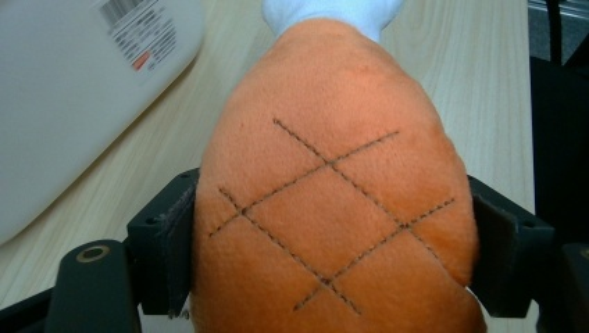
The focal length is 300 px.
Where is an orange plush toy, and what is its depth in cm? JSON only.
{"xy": [336, 243], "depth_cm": 6.1}
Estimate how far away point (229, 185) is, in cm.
6.7
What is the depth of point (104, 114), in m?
0.13
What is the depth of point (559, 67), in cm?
31.6
